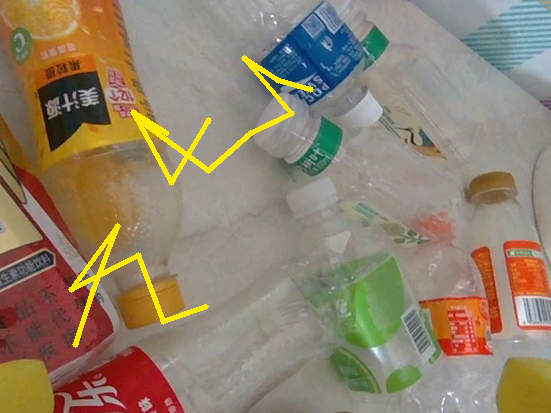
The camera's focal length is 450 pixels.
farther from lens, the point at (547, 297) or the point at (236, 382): The point at (547, 297).
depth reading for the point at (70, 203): 198 mm.
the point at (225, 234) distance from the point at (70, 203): 110 mm.
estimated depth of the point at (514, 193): 412 mm.
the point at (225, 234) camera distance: 288 mm.
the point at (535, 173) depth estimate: 505 mm.
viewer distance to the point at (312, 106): 316 mm.
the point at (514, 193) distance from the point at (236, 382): 326 mm.
